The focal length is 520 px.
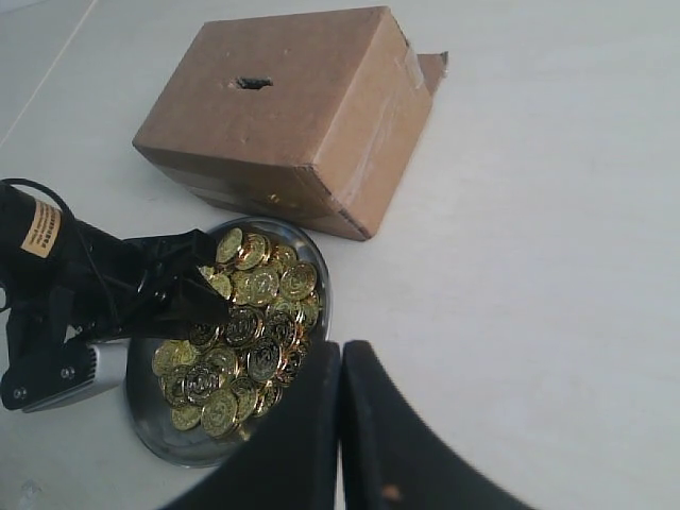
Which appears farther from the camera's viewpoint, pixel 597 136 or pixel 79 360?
pixel 597 136

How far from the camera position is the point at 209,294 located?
1.250ft

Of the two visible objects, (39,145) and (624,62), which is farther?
(39,145)

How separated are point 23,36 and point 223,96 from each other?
84.3cm

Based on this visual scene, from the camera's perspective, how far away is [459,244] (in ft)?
1.23

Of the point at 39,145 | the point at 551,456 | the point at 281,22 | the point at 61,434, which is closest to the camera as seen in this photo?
the point at 551,456

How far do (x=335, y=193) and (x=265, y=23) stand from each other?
0.560 feet

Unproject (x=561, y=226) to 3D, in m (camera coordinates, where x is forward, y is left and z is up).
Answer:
(0.347, -0.147, 0.005)

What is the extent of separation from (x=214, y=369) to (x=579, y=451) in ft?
0.86

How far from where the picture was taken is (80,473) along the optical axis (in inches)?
17.56

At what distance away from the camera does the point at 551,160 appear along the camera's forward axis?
0.37 meters

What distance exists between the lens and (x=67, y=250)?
0.992 feet

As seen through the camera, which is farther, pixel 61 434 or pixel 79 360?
pixel 61 434

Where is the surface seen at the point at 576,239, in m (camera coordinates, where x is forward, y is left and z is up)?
(0.338, -0.153, -0.003)

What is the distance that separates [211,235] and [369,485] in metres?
0.44

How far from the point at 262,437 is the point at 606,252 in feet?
1.00

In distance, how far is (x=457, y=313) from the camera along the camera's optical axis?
35.2cm

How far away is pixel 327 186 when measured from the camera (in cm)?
34.7

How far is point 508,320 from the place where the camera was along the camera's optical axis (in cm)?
33.4

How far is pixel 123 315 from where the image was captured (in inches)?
12.66

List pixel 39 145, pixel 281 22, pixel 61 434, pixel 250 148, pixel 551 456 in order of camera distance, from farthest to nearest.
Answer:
pixel 39 145
pixel 61 434
pixel 281 22
pixel 250 148
pixel 551 456

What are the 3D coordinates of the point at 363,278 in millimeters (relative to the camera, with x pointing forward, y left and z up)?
(399, -19, -34)

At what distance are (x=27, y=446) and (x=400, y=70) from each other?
47.4cm
